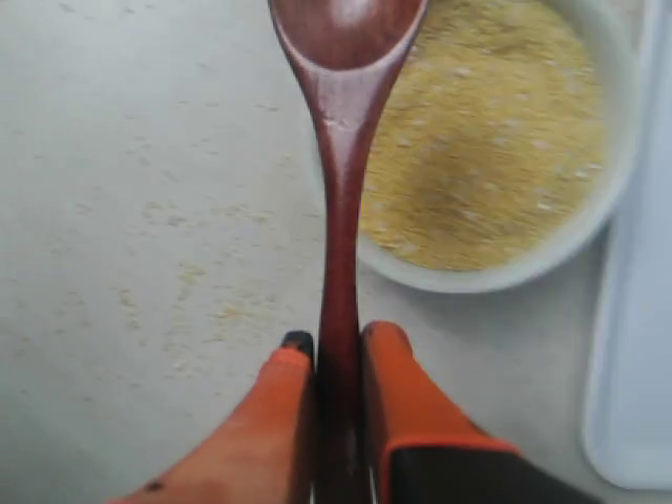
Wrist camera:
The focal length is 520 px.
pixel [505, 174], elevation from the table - 0.05 m.
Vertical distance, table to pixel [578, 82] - 0.05 m.
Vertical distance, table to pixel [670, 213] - 0.00 m.
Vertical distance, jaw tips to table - 0.13 m.
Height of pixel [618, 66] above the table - 0.05 m.
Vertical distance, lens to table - 0.25 m.
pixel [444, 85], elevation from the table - 0.04 m.
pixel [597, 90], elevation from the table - 0.05 m.
